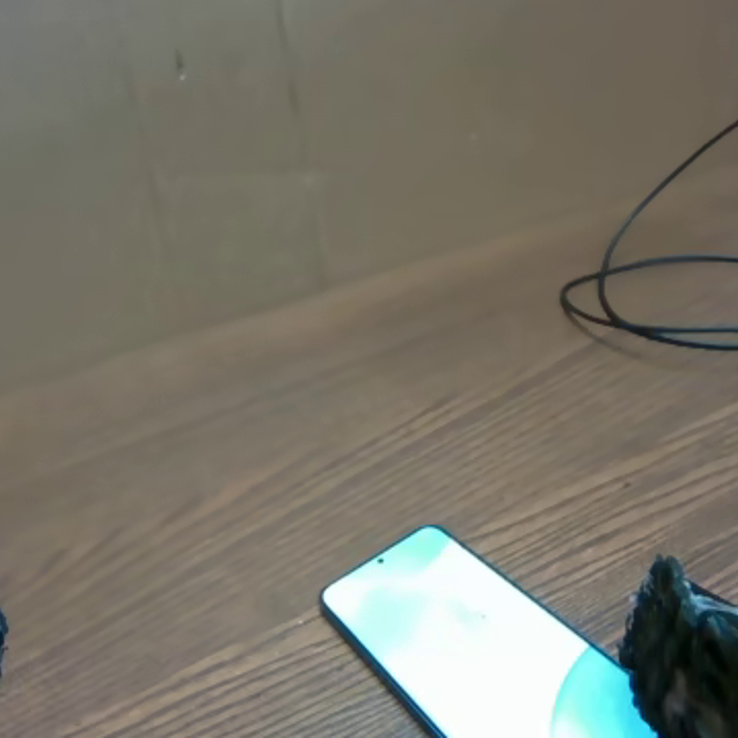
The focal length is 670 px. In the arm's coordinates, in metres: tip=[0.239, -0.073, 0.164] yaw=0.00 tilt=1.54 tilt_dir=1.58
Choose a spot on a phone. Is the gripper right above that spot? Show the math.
Phone: pixel (497, 675)
Where the gripper would land: below the picture
Gap right in the picture ≈ 0.047 m
Gap up in the picture ≈ 0.109 m
Picture right, in the arm's axes = (cos(yaw), sin(yaw)) = (cos(0.00), sin(0.00)) = (1.000, 0.000)
Picture up, in the arm's axes = (-sin(yaw), cos(yaw)) = (0.000, 1.000)
Move = gap right · picture right + gap up · picture up = 0.047 · (1.000, 0.000) + 0.109 · (0.000, 1.000) = (0.047, 0.109) m
New position = tip + move = (0.239, -0.073) + (0.047, 0.109) = (0.286, 0.036) m
Length of the move = √(0.047² + 0.109²) = 0.119 m
Lined up (within 0.02 m)? 0.119 ≥ 0.02, so no
